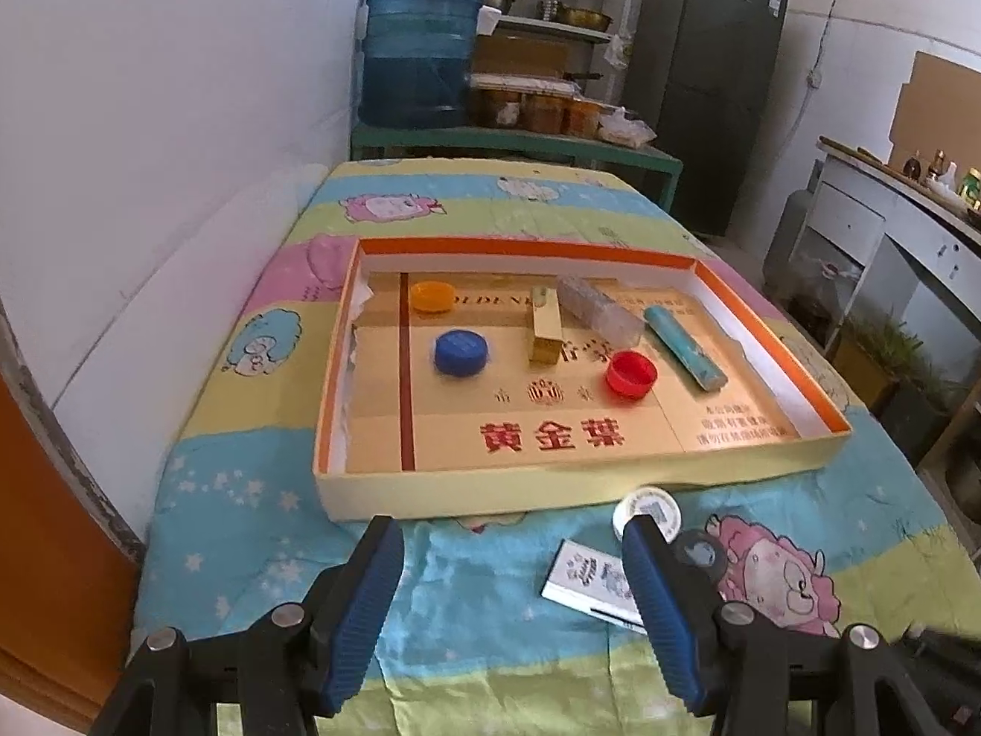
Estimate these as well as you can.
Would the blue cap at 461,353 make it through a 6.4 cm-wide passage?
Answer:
yep
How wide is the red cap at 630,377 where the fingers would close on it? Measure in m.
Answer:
0.030 m
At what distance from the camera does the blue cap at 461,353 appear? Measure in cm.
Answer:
25.3 cm
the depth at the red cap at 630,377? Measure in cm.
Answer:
27.8 cm
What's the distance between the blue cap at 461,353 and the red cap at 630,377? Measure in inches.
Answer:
4.2 in
